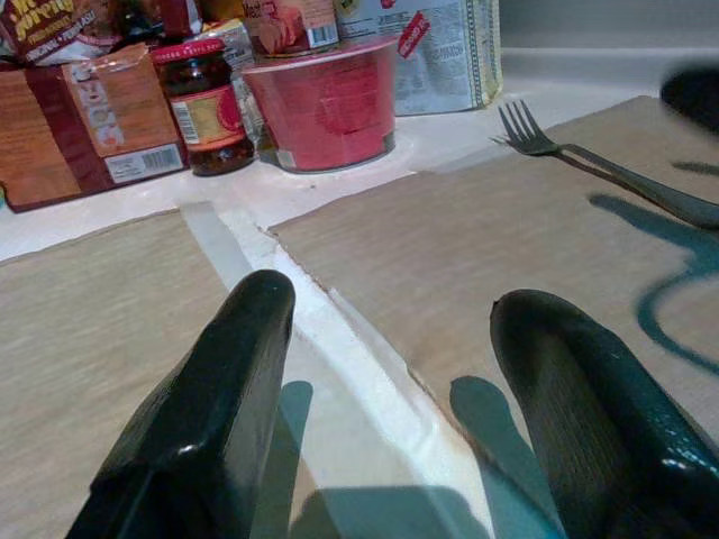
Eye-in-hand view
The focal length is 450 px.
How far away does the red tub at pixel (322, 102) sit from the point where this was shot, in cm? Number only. 33.3
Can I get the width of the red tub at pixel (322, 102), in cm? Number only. 10.6
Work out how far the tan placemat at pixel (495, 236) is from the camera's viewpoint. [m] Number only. 0.225
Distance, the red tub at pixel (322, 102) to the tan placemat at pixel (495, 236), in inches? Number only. 7.1
